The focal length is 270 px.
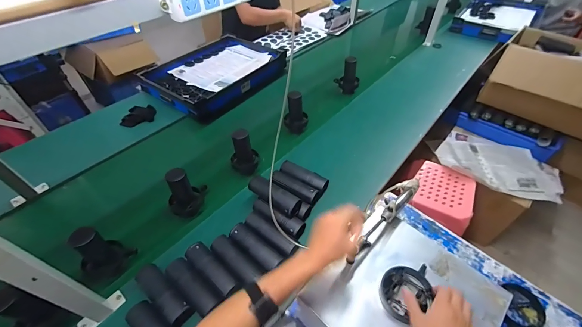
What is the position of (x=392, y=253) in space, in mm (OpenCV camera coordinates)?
(223, 199, 589)

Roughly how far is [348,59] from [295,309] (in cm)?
100.8

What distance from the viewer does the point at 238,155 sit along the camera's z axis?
2.998 ft

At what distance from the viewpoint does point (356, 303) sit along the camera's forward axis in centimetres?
51.6

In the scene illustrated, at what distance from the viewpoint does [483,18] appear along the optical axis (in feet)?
6.155

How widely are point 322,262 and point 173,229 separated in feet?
1.756

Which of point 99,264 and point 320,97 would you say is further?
point 320,97

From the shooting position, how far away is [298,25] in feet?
5.694

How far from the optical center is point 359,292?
0.528 metres

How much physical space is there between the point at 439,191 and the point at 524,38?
45.49 inches

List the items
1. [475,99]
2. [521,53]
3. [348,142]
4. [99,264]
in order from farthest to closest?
[475,99] > [521,53] > [348,142] > [99,264]

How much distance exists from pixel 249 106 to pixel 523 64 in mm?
1407

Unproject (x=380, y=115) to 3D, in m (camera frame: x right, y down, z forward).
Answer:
(0.369, -0.199, 1.108)

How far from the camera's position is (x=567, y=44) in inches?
58.84

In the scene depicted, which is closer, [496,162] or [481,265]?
[481,265]

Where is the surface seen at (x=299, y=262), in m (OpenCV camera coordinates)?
(0.015, 0.167, 0.451)

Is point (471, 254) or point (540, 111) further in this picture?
point (540, 111)

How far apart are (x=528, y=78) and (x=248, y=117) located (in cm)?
144.4

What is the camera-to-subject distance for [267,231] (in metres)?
0.719

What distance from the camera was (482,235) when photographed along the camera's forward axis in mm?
1451

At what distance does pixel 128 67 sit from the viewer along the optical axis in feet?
7.570

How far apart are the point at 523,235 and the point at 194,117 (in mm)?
1942

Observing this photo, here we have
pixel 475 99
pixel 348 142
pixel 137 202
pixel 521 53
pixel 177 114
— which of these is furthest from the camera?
pixel 475 99
